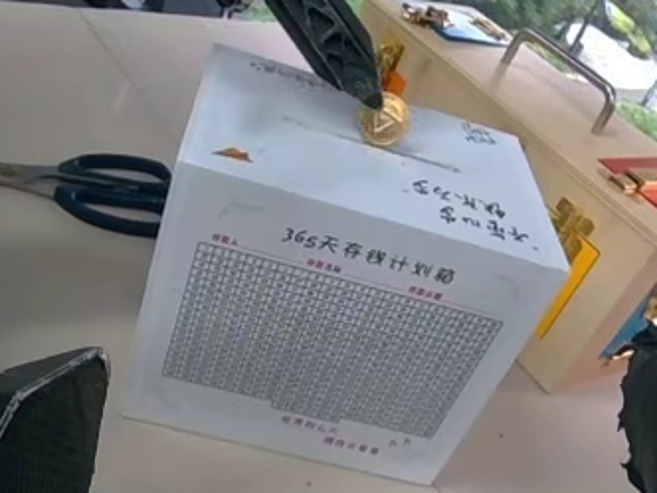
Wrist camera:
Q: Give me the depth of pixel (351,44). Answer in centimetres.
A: 35.5 cm.
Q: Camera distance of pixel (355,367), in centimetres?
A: 34.9 cm.
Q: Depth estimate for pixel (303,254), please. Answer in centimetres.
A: 31.6 cm.
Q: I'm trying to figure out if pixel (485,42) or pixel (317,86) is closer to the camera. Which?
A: Pixel (317,86).
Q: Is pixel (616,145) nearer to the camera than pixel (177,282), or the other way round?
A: Pixel (177,282).
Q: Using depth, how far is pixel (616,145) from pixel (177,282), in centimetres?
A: 29.6 cm.
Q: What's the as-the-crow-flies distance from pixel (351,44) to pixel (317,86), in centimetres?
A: 3.5 cm.
